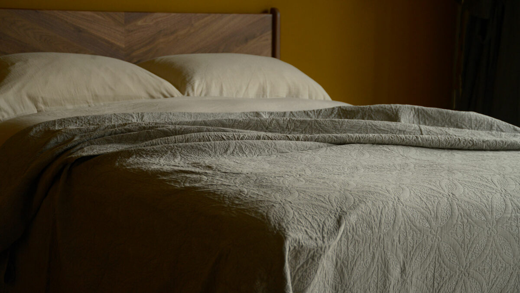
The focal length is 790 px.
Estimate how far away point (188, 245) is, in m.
1.494
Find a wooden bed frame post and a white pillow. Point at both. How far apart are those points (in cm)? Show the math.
Wooden bed frame post: pixel (275, 32), depth ≈ 300.9 cm
White pillow: pixel (234, 77), depth ≈ 257.5 cm
Difference in the image plane ≈ 25.2 cm
Depth difference = 300.9 - 257.5 = 43.4 cm
Distance = sqrt(difference in the image plane^2 + depth difference^2) = sqrt(25.2^2 + 43.4^2) = 50.2 cm
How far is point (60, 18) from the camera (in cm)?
260.8
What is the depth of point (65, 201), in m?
1.723
